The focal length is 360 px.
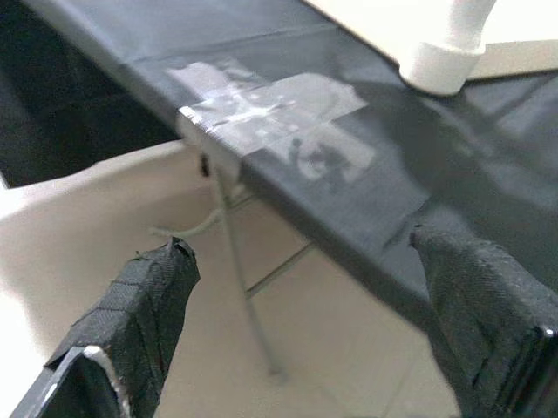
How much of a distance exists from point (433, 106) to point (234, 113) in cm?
17.2

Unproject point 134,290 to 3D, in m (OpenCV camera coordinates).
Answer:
(-0.029, 0.017, 0.071)

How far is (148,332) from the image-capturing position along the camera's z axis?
0.072 m

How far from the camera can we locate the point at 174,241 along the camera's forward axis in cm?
9.7

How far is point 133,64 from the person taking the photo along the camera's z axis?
10.06 inches

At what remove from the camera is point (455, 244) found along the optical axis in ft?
0.283

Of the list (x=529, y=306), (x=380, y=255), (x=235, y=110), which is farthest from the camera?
(x=235, y=110)

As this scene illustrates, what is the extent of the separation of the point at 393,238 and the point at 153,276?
140 millimetres

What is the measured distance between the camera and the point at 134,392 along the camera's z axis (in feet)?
0.223

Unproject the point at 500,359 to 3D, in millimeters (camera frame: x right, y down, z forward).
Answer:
(42, 29, 67)

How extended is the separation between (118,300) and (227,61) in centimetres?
25.3

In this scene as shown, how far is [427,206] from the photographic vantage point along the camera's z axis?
20.7cm

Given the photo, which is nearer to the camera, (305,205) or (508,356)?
(508,356)

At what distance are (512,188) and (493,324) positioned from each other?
20.8 centimetres

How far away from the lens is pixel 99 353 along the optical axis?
5.8 cm

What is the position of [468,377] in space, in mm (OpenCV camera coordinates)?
(41, 37, 76)

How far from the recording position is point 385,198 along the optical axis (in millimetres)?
206

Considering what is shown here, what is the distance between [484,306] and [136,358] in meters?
0.070

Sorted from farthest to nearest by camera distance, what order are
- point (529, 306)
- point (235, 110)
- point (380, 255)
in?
1. point (235, 110)
2. point (380, 255)
3. point (529, 306)

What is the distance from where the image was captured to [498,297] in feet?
0.224

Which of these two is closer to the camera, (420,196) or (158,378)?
(158,378)

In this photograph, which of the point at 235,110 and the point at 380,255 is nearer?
the point at 380,255

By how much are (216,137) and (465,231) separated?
0.155m
